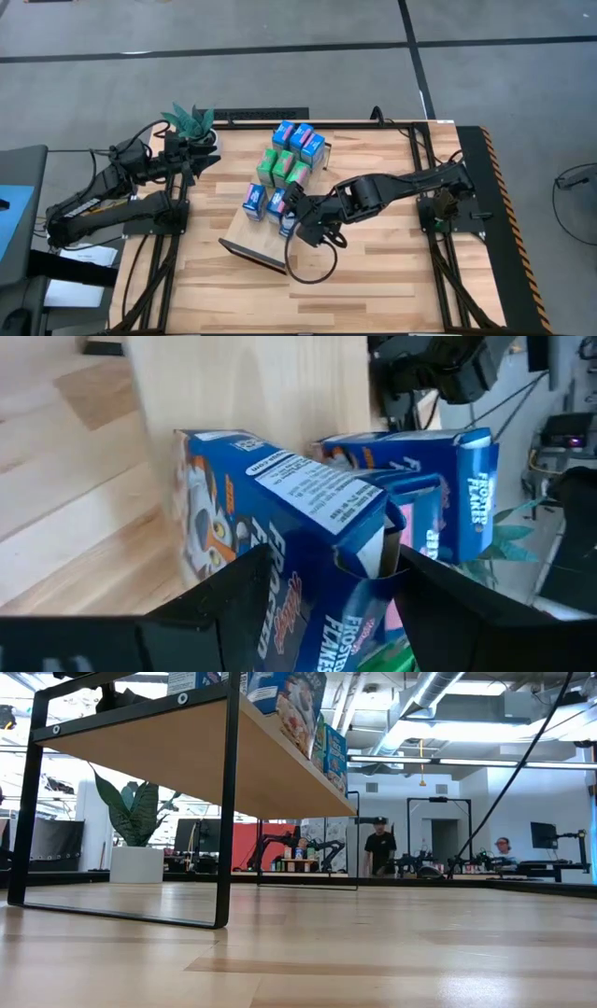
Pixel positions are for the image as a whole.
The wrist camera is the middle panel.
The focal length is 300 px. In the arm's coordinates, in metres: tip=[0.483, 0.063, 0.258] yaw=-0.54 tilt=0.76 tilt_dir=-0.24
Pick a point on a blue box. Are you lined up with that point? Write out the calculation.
Blue box: at (279, 514)
Spot straight below the gripper: (134, 494)
Error right in the picture ≈ -0.019 m, ignoring height (the point only appears right of the landing spot because of the viewpoint)
Error up in the picture ≈ 0.018 m, ignoring height (the point only appears below the landing spot because of the viewpoint)
Picture right, in the arm's axes = (cos(yaw), sin(yaw)) = (cos(-0.54), sin(-0.54)) = (0.858, -0.514)
Picture up, in the arm's axes = (-sin(yaw), cos(yaw)) = (0.514, 0.858)
Move = error right × picture right + error up × picture up = -0.019 × (0.858, -0.514) + 0.018 × (0.514, 0.858) = (-0.007, 0.025) m
Goal = tip + move = (0.483, 0.063) + (-0.007, 0.025) = (0.476, 0.088) m
Distance to move = √((-0.007)² + 0.025²) = 0.026 m
Lined up (within 0.02 m)? 0.026 ≥ 0.02, so no
